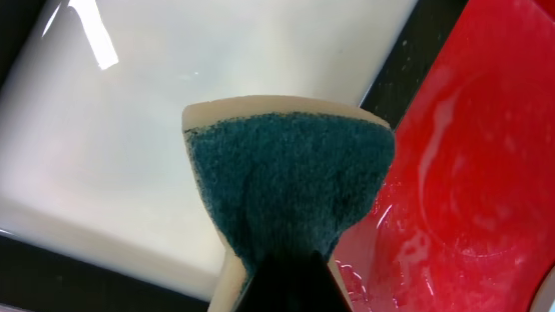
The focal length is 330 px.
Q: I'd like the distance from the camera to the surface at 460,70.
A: I'd estimate 21.5 centimeters.
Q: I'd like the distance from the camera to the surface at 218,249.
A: I'd estimate 20.5 centimeters.
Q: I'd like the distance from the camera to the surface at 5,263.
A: I'd estimate 16.7 centimeters.
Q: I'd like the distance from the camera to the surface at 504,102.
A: I'd estimate 22.8 centimeters.
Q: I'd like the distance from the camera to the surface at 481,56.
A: I'd estimate 21.6 centimeters.
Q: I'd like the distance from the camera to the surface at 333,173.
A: I'd estimate 8.6 centimeters.
